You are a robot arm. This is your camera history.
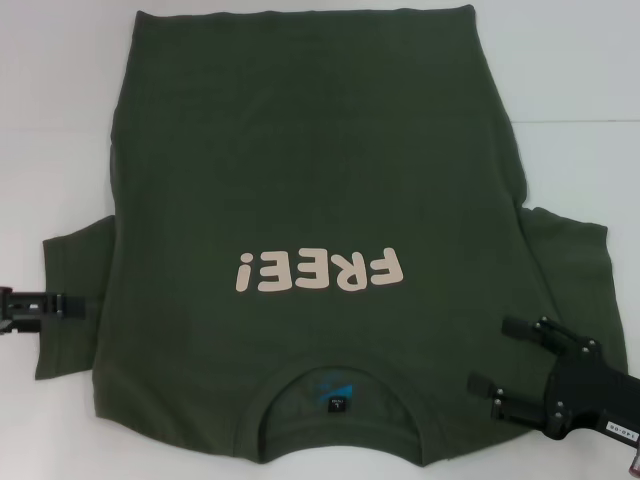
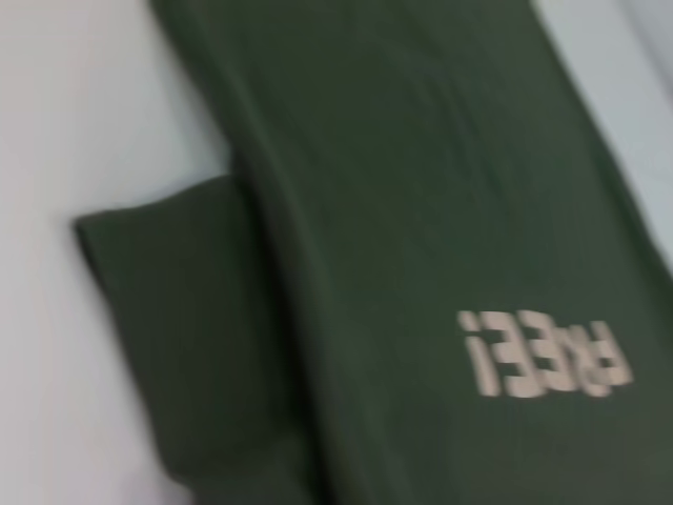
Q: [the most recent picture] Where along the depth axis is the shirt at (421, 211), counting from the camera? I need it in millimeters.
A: 398 mm.
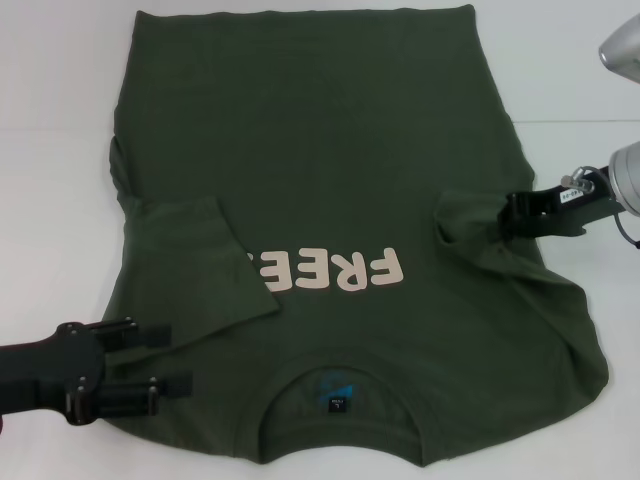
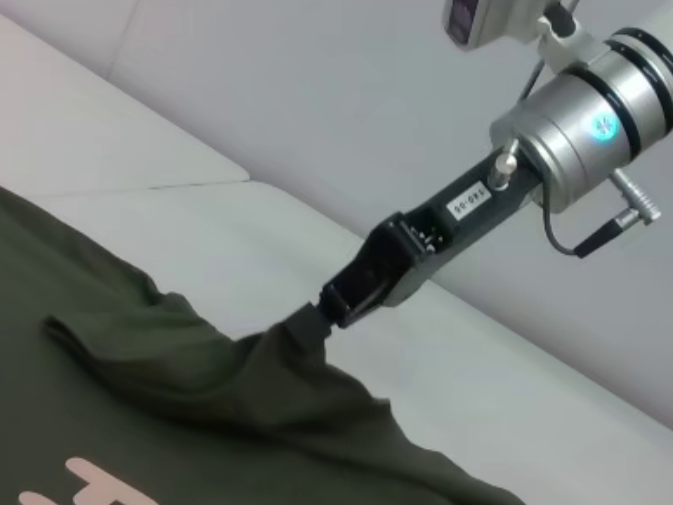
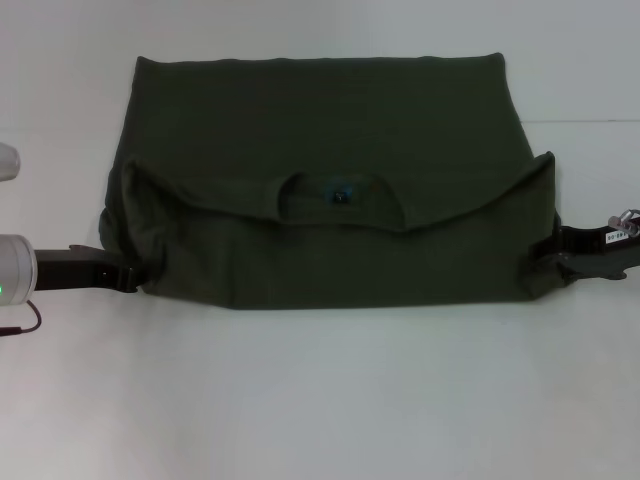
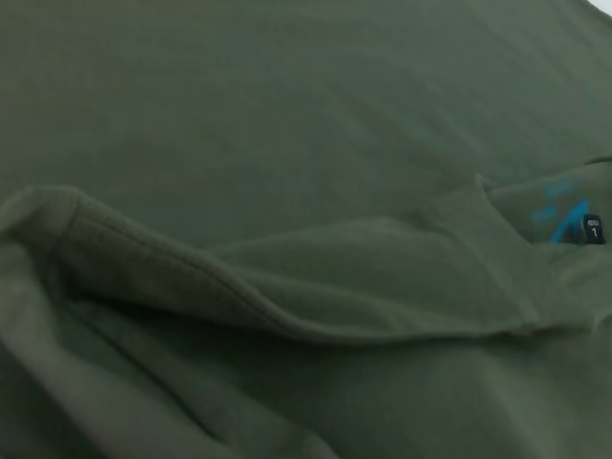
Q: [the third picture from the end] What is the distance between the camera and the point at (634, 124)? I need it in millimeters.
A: 523 mm.
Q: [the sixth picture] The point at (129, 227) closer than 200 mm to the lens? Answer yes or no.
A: No.
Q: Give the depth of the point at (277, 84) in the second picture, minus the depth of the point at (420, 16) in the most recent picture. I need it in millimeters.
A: -133 mm.
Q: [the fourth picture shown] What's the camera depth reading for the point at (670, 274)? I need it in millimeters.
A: 851 mm.
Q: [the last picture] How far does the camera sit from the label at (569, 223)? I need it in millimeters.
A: 373 mm.
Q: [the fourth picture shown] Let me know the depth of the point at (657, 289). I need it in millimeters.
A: 856 mm.
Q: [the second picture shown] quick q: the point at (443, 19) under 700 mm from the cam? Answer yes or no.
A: Yes.
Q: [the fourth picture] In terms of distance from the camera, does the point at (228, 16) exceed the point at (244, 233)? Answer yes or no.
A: Yes.
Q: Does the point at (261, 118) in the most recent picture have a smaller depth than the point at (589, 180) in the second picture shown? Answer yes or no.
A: Yes.
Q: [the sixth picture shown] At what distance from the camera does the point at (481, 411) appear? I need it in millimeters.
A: 278 mm.
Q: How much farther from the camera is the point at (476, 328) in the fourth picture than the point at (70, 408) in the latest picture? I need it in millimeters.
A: 639 mm.
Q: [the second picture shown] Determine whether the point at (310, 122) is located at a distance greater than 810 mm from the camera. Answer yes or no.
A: No.
